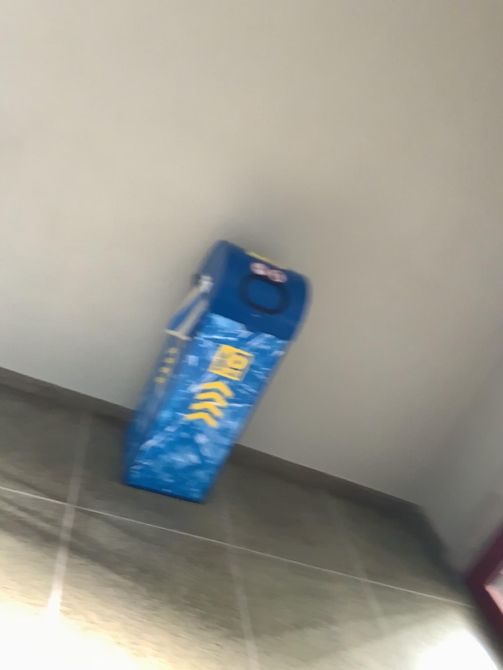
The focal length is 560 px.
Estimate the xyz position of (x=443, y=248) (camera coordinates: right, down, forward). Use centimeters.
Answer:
(92, -41, 273)

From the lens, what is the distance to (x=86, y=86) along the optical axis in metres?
2.20

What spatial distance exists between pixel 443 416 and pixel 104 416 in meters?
1.83

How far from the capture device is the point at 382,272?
2.73m

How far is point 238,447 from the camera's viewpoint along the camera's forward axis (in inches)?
116

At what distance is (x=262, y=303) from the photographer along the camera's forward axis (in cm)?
216

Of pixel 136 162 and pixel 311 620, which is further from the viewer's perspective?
pixel 136 162

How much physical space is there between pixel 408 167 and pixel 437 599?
203 cm

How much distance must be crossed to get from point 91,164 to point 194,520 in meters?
1.54

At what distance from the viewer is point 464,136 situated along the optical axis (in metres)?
2.53

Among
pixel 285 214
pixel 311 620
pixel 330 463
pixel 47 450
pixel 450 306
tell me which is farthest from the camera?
pixel 330 463

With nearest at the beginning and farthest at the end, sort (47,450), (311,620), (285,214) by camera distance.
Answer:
(311,620), (47,450), (285,214)

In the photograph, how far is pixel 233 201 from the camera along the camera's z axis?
8.11 ft

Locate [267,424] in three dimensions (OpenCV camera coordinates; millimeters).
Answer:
(77, 481, 2965)

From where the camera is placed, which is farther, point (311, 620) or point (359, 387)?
point (359, 387)

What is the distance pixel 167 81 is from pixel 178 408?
1.31 meters

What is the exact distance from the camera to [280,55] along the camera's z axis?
2273 mm

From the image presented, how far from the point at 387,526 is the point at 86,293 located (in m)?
2.01

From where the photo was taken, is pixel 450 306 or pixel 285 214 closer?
pixel 285 214

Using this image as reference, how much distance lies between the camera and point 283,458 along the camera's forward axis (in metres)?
3.05

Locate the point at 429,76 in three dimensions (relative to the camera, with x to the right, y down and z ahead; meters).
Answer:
(0.76, -1.10, 2.40)

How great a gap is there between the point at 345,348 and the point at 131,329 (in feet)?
3.52

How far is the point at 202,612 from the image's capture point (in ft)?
6.32
